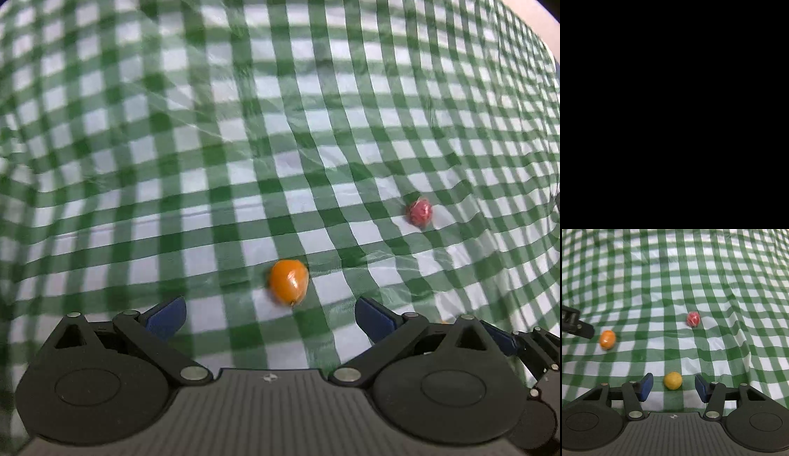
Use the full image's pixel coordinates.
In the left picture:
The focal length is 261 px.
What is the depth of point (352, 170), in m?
0.33
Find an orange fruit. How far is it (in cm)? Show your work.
Pixel: (289, 282)
Opposite edges: (283, 304), (292, 259)
Size in pixels = √((292 - 283)² + (304 - 259)²) = 46 px
Physical size ≈ 4.1 cm
Distance = focal length · physical size / size in pixels = 261 · 4.1 / 46 = 23.3 cm
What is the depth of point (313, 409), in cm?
4.7
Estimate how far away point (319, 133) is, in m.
0.33
